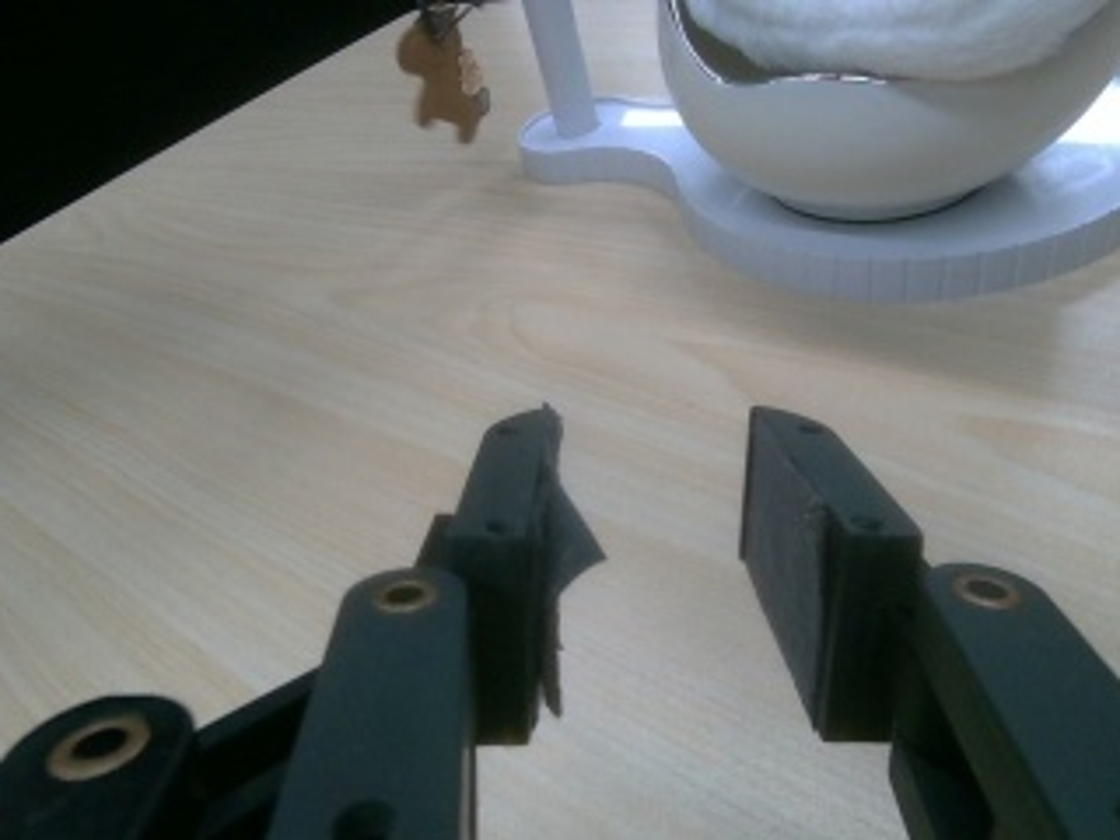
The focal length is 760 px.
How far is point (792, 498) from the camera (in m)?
0.084
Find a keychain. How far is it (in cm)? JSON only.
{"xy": [439, 61], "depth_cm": 31.8}
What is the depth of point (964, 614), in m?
0.065
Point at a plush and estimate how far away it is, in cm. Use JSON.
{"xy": [897, 40], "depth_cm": 17.3}
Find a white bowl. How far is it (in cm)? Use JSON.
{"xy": [866, 148], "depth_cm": 20.0}
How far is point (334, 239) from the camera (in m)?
0.351
